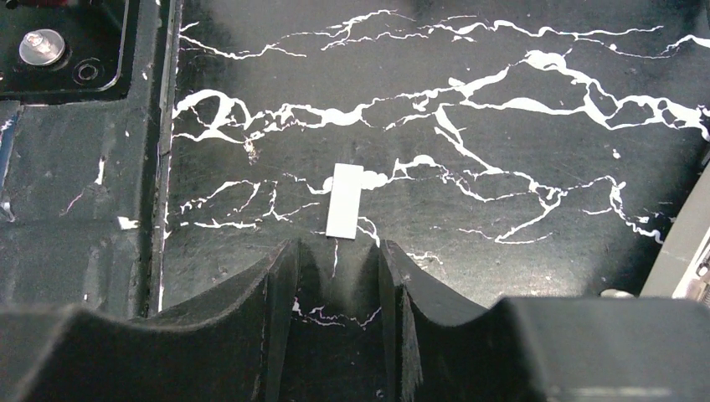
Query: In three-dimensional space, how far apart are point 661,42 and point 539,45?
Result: 65 mm
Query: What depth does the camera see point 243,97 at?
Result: 172 mm
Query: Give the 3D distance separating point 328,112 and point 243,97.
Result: 41 mm
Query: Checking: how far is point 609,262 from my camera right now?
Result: 157 mm
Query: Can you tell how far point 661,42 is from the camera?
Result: 188 mm
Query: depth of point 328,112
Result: 171 mm
